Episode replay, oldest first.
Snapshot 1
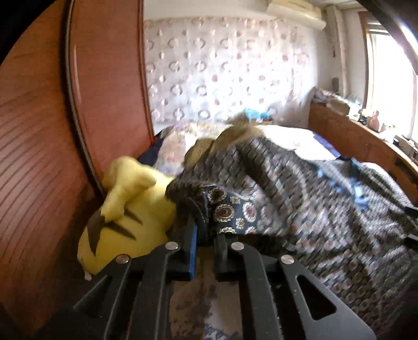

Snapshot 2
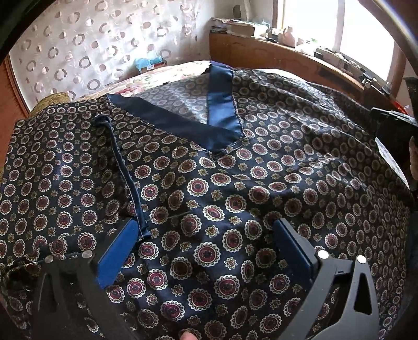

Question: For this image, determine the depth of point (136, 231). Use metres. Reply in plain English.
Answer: The estimated depth of point (136, 231) from the camera is 0.099 m.

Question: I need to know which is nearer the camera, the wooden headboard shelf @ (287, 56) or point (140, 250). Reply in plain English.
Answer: Of the wooden headboard shelf @ (287, 56) and point (140, 250), nearest the camera position is point (140, 250).

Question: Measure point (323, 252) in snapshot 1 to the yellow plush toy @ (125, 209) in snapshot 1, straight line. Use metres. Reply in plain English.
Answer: Between point (323, 252) in snapshot 1 and the yellow plush toy @ (125, 209) in snapshot 1, the distance is 0.416 m.

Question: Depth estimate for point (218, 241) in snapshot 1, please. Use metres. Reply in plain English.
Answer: From the lens, point (218, 241) in snapshot 1 is about 0.090 m away.

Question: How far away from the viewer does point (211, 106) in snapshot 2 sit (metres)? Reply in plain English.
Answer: From the lens, point (211, 106) in snapshot 2 is about 0.197 m away.

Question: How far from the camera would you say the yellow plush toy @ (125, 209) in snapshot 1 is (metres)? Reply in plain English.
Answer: As far as I can tell, the yellow plush toy @ (125, 209) in snapshot 1 is 0.363 m from the camera.

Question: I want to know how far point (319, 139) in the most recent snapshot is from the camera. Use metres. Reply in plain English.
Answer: Point (319, 139) in the most recent snapshot lies at roughly 0.157 m from the camera.

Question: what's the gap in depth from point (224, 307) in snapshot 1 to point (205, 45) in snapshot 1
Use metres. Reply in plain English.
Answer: Depth-wise, point (205, 45) in snapshot 1 exceeds point (224, 307) in snapshot 1 by 1.327 m.

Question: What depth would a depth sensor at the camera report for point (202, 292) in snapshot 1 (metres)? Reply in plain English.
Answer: The distance from the camera to point (202, 292) in snapshot 1 comes out to 0.139 m.

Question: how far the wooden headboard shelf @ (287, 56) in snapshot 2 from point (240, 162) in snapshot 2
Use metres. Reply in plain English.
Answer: The distance from the wooden headboard shelf @ (287, 56) in snapshot 2 to point (240, 162) in snapshot 2 is 1.511 m.

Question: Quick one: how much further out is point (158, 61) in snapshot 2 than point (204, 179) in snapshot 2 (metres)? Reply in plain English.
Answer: The difference in camera distance, point (158, 61) in snapshot 2 minus point (204, 179) in snapshot 2, is 1.292 m.

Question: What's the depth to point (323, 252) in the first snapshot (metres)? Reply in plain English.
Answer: Seen from the camera, point (323, 252) in the first snapshot lies at a depth of 0.156 m.

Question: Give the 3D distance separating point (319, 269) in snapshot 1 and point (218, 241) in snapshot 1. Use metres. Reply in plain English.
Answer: The segment joining point (319, 269) in snapshot 1 and point (218, 241) in snapshot 1 has a length of 0.166 m.

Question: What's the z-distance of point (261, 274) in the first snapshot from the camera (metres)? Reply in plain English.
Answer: Along the camera's viewing axis, point (261, 274) in the first snapshot is 0.057 m out.

